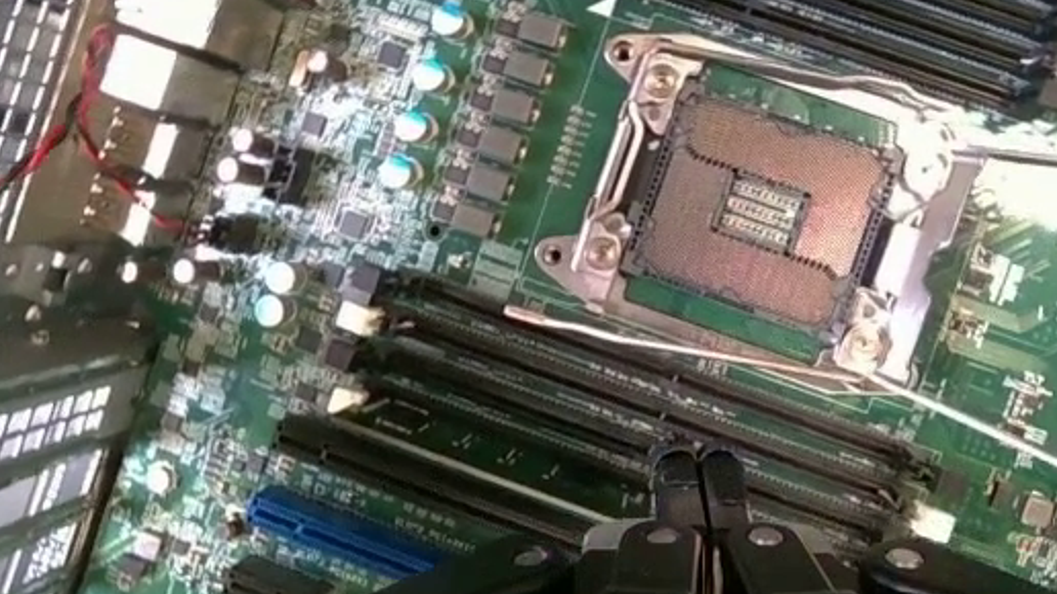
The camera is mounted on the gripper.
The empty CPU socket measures 2.3 inches across.
